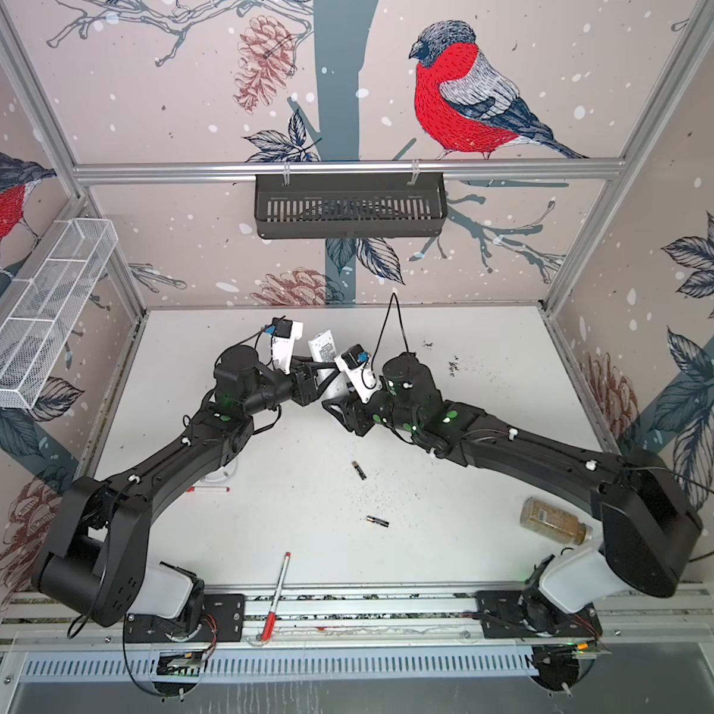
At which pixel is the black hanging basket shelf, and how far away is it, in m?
(288, 204), 0.978 m
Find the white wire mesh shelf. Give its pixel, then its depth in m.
(66, 278), 0.888 m
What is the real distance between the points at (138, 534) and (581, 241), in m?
1.161
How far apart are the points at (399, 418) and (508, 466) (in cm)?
18.1
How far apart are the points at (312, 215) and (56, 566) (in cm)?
89.3
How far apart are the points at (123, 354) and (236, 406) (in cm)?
70.7
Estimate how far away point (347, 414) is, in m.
0.732
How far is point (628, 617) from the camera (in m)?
0.755
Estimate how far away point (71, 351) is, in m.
0.990
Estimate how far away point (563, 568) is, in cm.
59.5
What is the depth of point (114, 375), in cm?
117.7
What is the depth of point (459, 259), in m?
1.181
